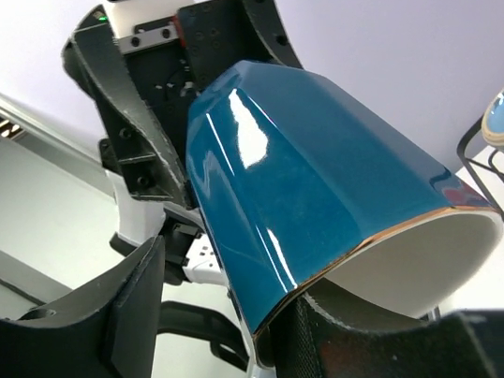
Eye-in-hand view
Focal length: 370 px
Q: Suppose a depth sensor's output is colored so far things are bright and near things are dark. Which of the light blue cup at 490,116 or the blue mug at 313,191 shows up darker?
A: The blue mug.
Q: If someone said the light blue cup at 490,116 is to the right of the blue mug at 313,191 in this photo, would they be wrong?
A: No.
Q: If the photo were a map with north at the top, would the blue mug at 313,191 be north of the light blue cup at 490,116?
A: No.
Q: When the blue mug at 313,191 and the light blue cup at 490,116 are slid together sideways, which edge of the blue mug at 313,191 makes contact, right or left?
A: Right.
Q: Pulled directly away from the camera, would the blue mug at 313,191 lead the way ahead of the light blue cup at 490,116?
A: No.
